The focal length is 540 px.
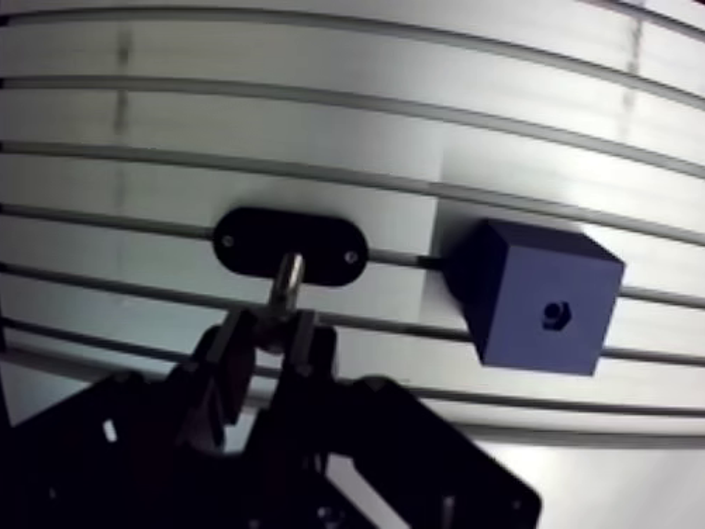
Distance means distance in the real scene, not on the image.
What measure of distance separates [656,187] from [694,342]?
0.449ft

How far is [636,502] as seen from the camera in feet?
1.340

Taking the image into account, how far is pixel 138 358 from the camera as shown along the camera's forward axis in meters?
0.394

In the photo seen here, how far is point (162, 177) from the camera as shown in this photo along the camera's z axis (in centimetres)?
35.3

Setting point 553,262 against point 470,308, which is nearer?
point 553,262

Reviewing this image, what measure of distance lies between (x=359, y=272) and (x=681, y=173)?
24.5 cm

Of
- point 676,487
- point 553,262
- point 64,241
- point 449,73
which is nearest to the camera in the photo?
point 553,262

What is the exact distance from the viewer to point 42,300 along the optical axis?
38.6 cm

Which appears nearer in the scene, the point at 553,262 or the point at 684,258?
the point at 553,262

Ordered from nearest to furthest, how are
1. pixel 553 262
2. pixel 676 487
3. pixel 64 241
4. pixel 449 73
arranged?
1. pixel 553 262
2. pixel 449 73
3. pixel 64 241
4. pixel 676 487

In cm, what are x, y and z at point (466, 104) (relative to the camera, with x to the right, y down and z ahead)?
(7.2, -10.2, 33.0)

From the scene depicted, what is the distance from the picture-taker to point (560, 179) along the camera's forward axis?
34.0 cm

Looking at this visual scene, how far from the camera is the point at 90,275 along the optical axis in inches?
14.81

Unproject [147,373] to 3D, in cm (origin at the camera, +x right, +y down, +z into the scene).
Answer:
(-16.4, 8.6, 40.1)

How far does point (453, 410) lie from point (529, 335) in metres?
0.123

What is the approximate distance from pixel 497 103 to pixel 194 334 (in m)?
0.268

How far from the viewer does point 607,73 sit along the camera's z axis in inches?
12.76

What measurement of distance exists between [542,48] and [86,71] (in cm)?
31.1

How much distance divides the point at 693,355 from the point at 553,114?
9.33 inches

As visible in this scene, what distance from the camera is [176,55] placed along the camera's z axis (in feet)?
1.074

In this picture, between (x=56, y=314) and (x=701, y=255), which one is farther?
(x=56, y=314)

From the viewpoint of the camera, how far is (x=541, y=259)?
286mm

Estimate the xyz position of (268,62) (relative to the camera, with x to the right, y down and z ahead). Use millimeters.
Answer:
(-55, -130, 327)
